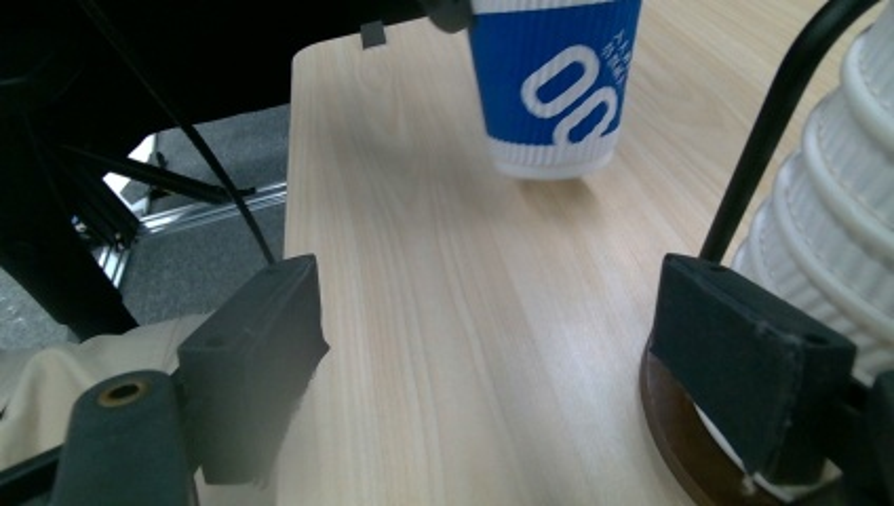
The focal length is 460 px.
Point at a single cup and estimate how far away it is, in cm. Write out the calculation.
Location: (553, 87)
Opposite edges: (479, 89), (625, 89)
Span in pixels = 625 - 479 = 146 px
Physical span: about 6.3 cm
Distance = focal length * physical span / span in pixels = 460 * 6.3 / 146 = 19.8 cm
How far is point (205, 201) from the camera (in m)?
1.303
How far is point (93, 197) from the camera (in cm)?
115.8
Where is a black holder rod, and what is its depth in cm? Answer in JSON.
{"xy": [783, 117], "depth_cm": 10.2}
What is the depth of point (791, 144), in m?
0.241
